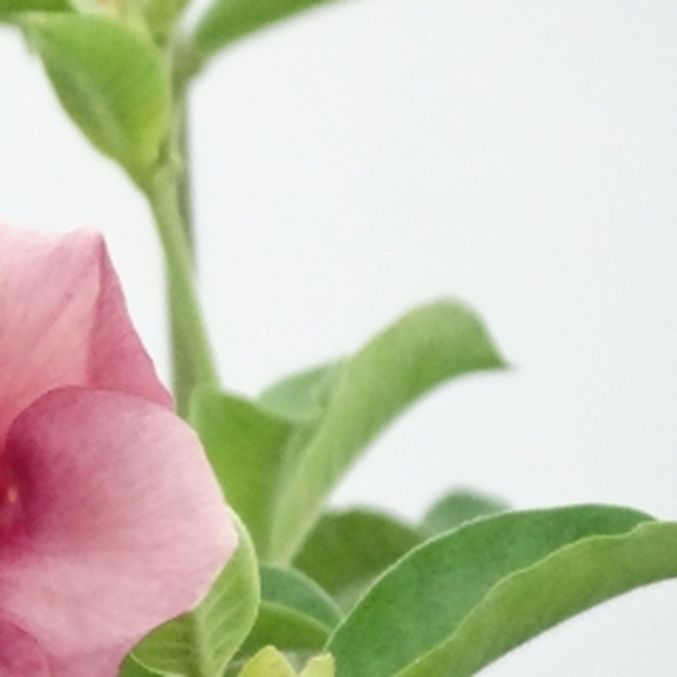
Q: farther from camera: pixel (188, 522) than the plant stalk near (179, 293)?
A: no
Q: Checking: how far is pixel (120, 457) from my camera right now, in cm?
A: 38.3 cm.
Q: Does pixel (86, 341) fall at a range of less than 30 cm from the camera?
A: no
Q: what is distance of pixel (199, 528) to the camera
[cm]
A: Maybe 37.9 cm.
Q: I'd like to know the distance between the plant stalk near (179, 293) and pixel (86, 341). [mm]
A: I get 219 mm.
